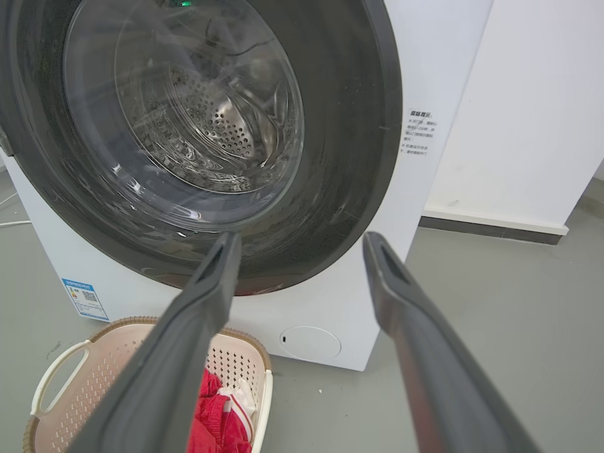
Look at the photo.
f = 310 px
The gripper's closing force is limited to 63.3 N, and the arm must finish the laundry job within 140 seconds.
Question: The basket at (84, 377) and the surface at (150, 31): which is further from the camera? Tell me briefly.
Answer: The basket at (84, 377) is the farther one.

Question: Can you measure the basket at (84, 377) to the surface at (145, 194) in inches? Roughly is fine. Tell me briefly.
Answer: I get 12 inches.

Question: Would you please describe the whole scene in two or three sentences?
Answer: A white front-loading washing machine with a large round dark-rimmed door stands on a grey floor beside a white wall. In front of it is a pale perforated laundry basket holding red and white fabric. Two grey gripper fingers reach into the view from the bottom.

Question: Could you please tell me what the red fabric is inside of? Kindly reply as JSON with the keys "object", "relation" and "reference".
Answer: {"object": "red fabric", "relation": "in", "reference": "laundry basket"}

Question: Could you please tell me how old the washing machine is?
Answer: I'm afraid the photo can't show how old the washing machine is.

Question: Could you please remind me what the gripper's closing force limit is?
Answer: The limit is 63.3 N.

